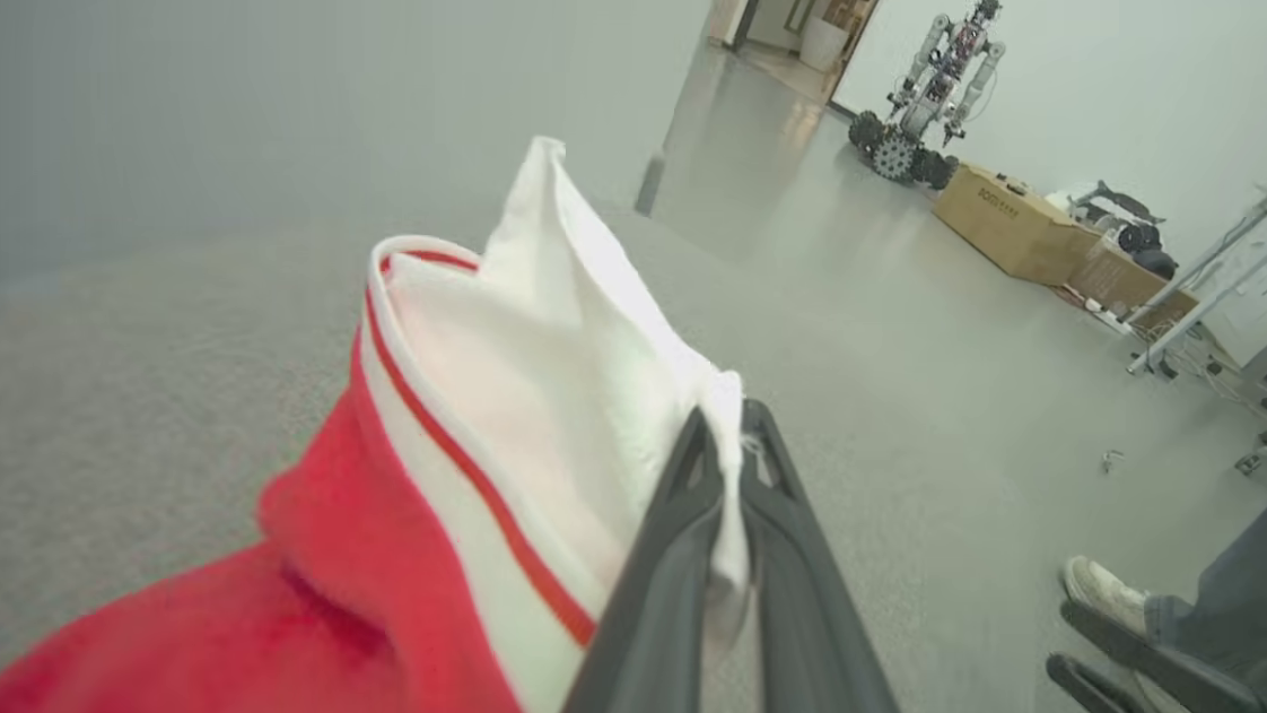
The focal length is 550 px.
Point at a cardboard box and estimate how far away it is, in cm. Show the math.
Pixel: (1029, 238)
Edge pixels: (948, 185), (1075, 269)
Size in the image = √((1075 − 948)² + (269 − 185)²) = 152 px
Physical size ≈ 63.7 cm
Depth = focal length × physical size / size in the image = 550 × 63.7 / 152 = 230.5 cm
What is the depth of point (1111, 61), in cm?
253.7
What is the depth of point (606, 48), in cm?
74.3
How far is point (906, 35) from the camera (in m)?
3.000
